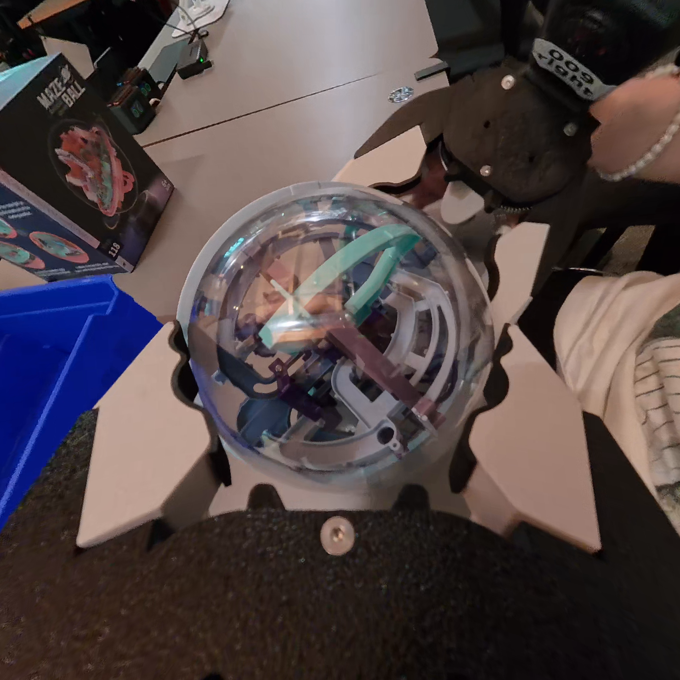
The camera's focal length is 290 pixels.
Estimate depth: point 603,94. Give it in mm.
125 millimetres
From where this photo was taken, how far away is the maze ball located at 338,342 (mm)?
106 millimetres
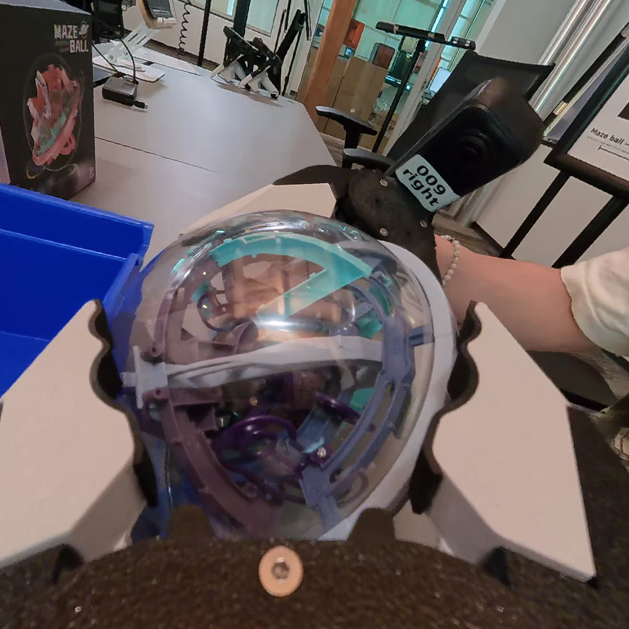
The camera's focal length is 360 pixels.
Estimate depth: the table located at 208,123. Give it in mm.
836 millimetres
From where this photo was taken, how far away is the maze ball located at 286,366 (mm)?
111 millimetres
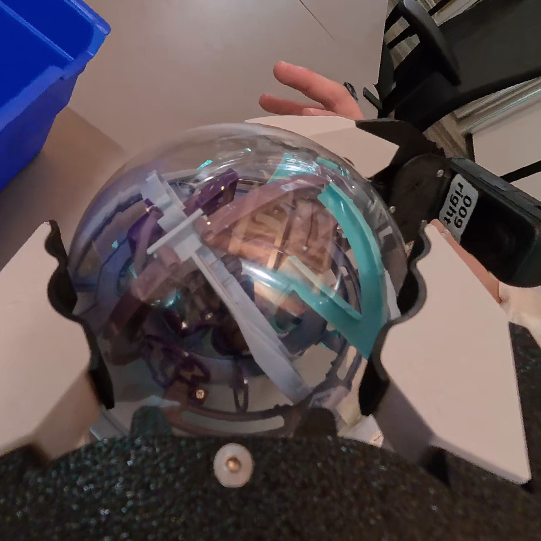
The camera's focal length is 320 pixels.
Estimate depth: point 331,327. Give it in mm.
117 millimetres
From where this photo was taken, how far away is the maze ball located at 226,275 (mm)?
103 millimetres
